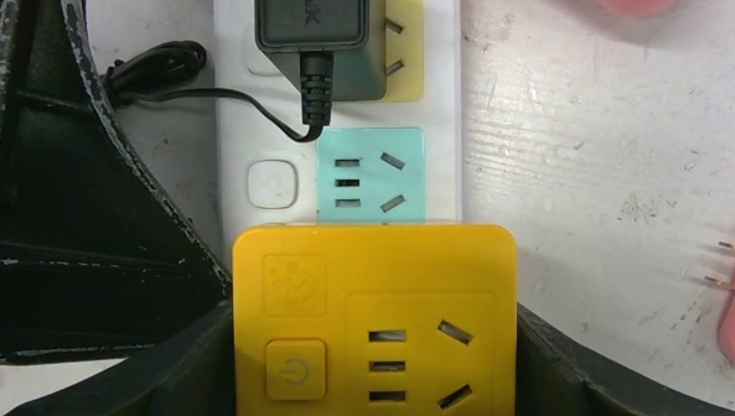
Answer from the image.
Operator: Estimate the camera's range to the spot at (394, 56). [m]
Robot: Maybe 0.168 meters.
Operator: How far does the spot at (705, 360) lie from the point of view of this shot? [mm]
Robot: It's about 178 millimeters away.
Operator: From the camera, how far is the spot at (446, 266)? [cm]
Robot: I'd estimate 10.9 centimeters.
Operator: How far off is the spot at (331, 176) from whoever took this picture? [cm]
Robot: It's 17.2 centimeters away.
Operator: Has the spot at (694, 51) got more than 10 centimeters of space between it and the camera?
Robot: yes
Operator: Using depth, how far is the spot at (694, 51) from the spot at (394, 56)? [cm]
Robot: The distance is about 10.3 centimeters.
